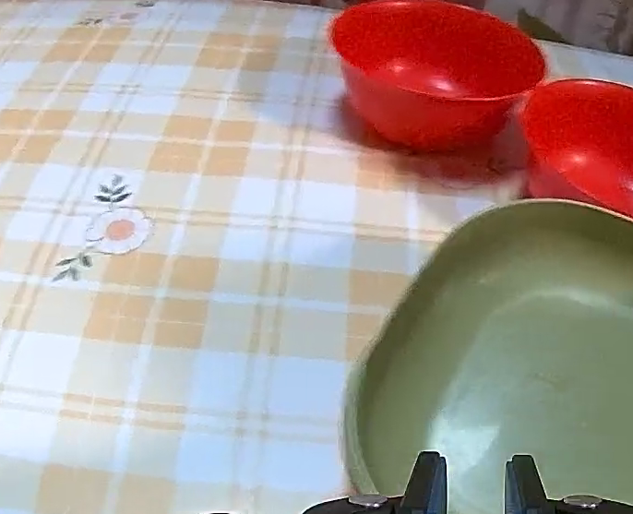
Which is farther away in this picture, the table seen at (24, 256) or the green squarish plate seen at (578, 357)? Tell me briefly. -> The more distant is the table.
Work out how far the spot at (376, 469) is from the camera's viewpoint. Tell me briefly. -> That's 19.7 centimeters.
How far does the spot at (301, 343) lie from the point of view of this shot? Tell me briefly. -> Its depth is about 27.6 centimeters.
I want to know how far the spot at (473, 268) is from the camera. Tell me briefly. -> Maybe 24.3 centimeters.
From where this photo was taken, how far away is the spot at (288, 130)? Tell me briefly. -> 37.9 centimeters.
Work out how far the spot at (479, 242) is from the table seen at (24, 256). Tell me briefly. -> Best guess: 20.5 centimeters.
Give the depth of the spot at (479, 242) relative to the camera. Tell me briefly. -> I'd estimate 24.1 centimeters.
